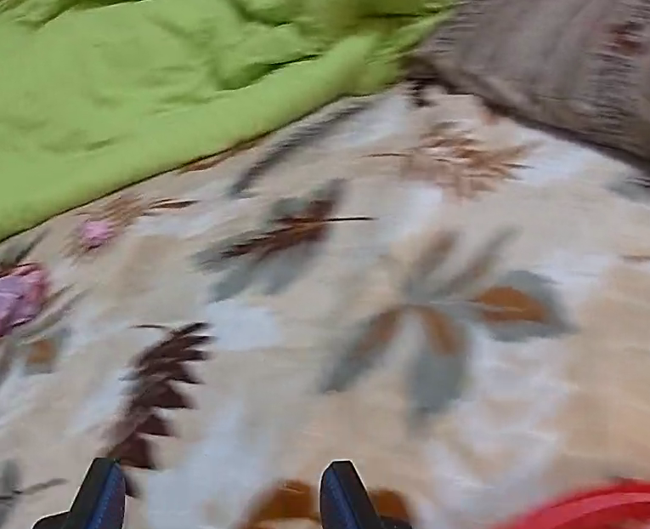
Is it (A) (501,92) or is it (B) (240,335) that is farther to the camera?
(A) (501,92)

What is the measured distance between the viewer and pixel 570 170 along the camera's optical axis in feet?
1.317

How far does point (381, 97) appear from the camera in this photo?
63.4cm

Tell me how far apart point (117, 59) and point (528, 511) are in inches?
28.83

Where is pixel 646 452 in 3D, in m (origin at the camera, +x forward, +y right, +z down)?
(0.209, 0.163, 0.082)

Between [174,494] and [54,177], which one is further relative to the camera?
[54,177]

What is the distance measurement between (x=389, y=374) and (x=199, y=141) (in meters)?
0.436

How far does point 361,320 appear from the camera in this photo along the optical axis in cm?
31.1

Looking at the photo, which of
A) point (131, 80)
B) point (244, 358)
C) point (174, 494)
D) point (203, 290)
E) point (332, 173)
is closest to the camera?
point (174, 494)

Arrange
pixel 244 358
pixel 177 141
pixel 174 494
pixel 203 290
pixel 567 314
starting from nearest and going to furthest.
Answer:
pixel 174 494 < pixel 567 314 < pixel 244 358 < pixel 203 290 < pixel 177 141

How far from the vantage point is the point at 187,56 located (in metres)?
0.690

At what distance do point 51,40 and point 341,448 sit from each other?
29.88 inches

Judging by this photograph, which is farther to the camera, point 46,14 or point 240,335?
point 46,14

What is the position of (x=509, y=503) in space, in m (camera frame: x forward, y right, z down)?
(0.206, 0.087, 0.102)

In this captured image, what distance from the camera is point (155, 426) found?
27.4 cm

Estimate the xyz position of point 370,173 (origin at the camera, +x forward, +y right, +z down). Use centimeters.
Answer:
(47.1, 4.3, -8.2)

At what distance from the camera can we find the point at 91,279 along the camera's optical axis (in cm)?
43.6

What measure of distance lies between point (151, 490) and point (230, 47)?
24.06 inches

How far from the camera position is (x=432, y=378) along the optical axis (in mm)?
265

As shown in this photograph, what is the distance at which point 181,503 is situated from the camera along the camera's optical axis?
0.756 feet

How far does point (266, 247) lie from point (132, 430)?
187 mm

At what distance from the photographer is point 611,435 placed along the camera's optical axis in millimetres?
218

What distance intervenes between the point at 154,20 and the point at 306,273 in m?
0.537
